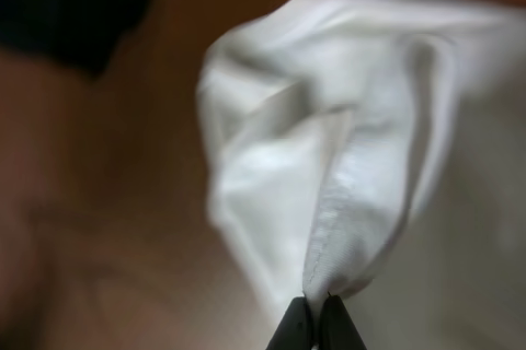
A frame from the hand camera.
Operator: What would it take, sideways and vertically, for the arm to point at the white garment seen at (437, 142)? Give it in m. Return JSON. Positive means left and down.
Robot: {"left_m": -0.069, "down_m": -0.013}
Operator: Which way should you move, and how far in each direction, so you point directly at the black garment seen at (68, 30)? Give it in m. Return JSON. Count left and down as positive.
Robot: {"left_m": 0.200, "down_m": -0.074}
Operator: Compute the distance along the gripper's forward axis from the finger tips to the black garment seen at (68, 30). Give it in m. Return JSON.
Robot: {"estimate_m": 0.237}
Operator: Along the gripper's pointing direction, would the white garment seen at (437, 142) lie beyond a 0.2 m advance? Return JSON.
Robot: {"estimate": false}
